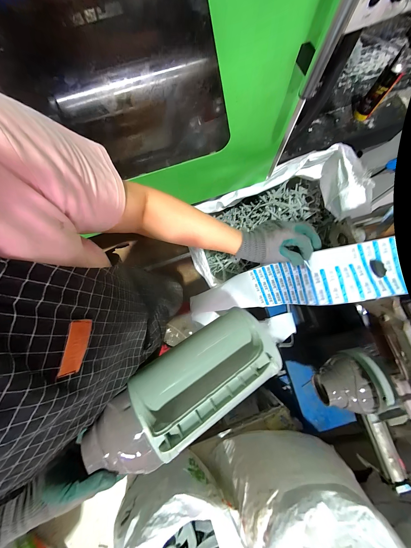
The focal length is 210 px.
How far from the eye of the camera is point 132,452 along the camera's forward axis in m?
0.340

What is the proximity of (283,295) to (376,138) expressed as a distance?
0.988 meters

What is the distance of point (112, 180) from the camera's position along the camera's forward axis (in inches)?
10.20

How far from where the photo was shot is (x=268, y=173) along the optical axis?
2.645 ft

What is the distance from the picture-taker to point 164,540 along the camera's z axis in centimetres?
50.9

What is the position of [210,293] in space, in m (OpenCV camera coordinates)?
(0.020, 0.071, 0.795)

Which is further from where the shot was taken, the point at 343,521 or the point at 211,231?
the point at 343,521

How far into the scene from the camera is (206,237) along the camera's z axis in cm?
39.3

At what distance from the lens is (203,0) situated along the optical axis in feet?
2.204

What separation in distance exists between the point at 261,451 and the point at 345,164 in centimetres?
98.3

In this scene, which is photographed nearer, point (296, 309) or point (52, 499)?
point (52, 499)

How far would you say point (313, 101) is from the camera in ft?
2.169

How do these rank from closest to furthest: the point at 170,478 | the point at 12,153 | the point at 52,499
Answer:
the point at 12,153 → the point at 52,499 → the point at 170,478

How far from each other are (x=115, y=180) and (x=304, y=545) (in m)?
0.857

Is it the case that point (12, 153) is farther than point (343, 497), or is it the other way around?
point (343, 497)

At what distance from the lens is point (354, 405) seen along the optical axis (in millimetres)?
540

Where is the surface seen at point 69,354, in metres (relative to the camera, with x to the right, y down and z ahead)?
(-0.130, 0.076, 0.195)

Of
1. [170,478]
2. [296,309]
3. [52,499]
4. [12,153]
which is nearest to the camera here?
[12,153]

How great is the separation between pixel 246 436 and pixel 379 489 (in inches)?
22.62

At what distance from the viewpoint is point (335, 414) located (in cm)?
78.6

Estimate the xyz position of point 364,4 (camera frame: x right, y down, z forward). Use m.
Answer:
(0.306, -0.520, 0.397)

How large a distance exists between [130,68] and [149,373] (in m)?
0.874

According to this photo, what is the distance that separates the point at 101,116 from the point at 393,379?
119.1cm
